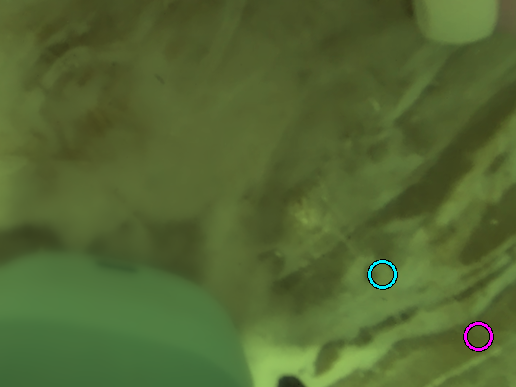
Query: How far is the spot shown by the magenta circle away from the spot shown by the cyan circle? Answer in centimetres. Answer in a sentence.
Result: In the real scene, the spot shown by the magenta circle and the spot shown by the cyan circle are separated by 2.5 cm, point to point.
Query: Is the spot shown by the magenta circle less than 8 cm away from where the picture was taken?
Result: No.
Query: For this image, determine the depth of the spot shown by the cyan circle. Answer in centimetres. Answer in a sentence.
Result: The depth at the spot shown by the cyan circle is 11.5 cm.
